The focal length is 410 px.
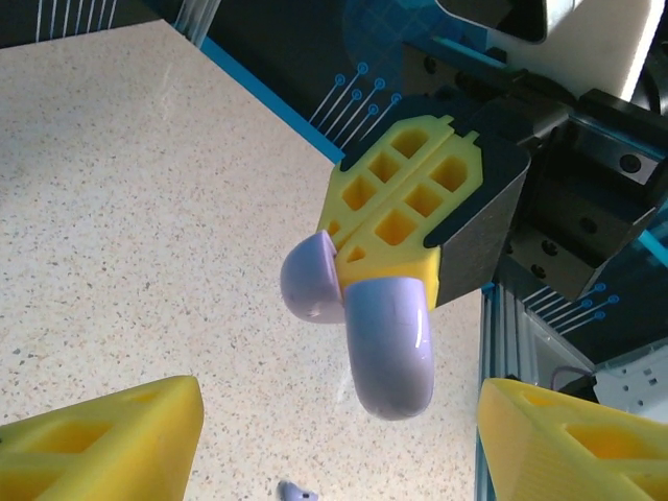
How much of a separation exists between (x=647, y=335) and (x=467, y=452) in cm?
51.4

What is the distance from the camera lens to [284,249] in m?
0.500

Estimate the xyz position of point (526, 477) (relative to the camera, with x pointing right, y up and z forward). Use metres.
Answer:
(0.034, -0.040, 0.071)

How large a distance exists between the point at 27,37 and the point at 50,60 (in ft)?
0.095

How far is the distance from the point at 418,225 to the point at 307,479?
31.7 centimetres

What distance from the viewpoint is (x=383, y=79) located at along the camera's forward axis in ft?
2.134

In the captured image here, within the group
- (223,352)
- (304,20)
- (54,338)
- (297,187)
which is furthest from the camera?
(304,20)

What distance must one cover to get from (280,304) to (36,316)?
22.0 cm

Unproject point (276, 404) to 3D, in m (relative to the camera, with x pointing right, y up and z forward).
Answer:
(-0.054, -0.144, 0.378)

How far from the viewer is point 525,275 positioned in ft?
2.484

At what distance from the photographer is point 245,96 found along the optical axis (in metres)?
0.644

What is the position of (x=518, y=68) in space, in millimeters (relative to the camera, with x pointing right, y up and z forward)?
(65, 64, 143)

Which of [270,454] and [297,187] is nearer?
[270,454]

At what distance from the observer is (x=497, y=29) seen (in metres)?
0.114

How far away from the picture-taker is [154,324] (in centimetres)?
35.5

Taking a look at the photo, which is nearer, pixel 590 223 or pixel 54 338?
pixel 590 223

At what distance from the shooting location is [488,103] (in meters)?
0.125

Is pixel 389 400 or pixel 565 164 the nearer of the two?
pixel 389 400

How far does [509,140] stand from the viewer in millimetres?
118

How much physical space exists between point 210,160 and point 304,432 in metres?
0.341

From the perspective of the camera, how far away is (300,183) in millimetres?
596

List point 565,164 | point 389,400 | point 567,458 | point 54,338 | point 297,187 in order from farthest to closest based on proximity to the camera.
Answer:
point 297,187, point 54,338, point 565,164, point 389,400, point 567,458

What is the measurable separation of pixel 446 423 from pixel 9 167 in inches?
20.81
